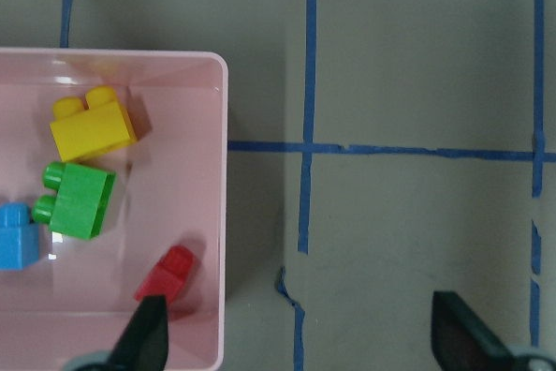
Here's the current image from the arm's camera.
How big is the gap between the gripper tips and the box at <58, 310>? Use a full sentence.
The distance separating the box from the fingertips is 13.2 inches.
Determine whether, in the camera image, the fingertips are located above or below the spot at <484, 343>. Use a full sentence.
In the camera image, the fingertips are above the spot at <484, 343>.
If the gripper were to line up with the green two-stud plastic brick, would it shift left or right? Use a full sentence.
The green two-stud plastic brick lies to the gripper's left.
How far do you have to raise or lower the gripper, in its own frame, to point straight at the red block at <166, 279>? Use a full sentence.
For the arm to point straight at the red block at <166, 279>, its up/down shift in the end effector's frame is 3.2 inches down.
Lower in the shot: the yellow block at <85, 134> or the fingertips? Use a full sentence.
In the shot, the fingertips appear lower than the yellow block at <85, 134>.
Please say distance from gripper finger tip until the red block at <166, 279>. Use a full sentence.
From the end effector fingertips to the red block at <166, 279> it is 9.9 inches.
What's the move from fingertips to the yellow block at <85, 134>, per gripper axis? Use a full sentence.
The fingertips will meet the yellow block at <85, 134> after a gripper-frame move of 6.7 inches to the left, 1.8 inches up and 8.8 inches forward.
